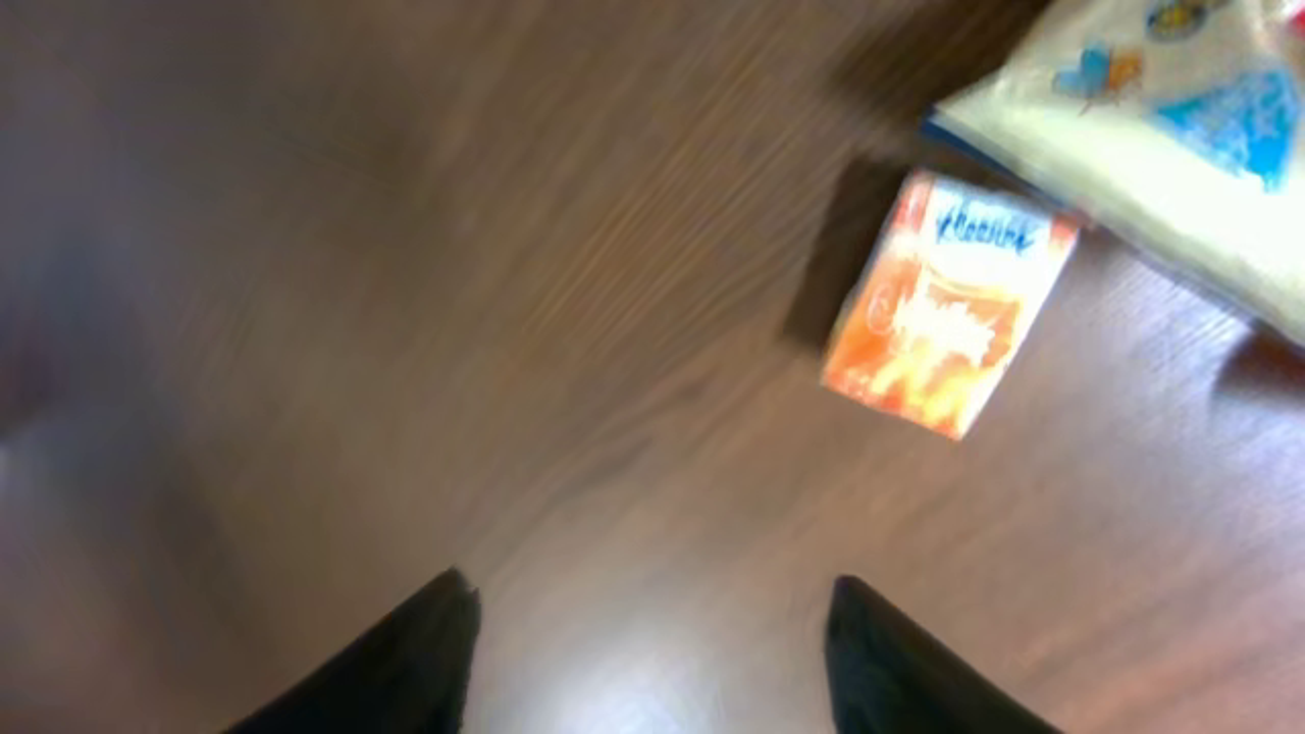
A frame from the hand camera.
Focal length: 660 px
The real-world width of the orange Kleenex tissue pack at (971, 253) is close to 5.3 cm.
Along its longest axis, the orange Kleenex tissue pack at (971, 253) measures 7.7 cm.
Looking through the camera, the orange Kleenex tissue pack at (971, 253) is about 20.3 cm away.
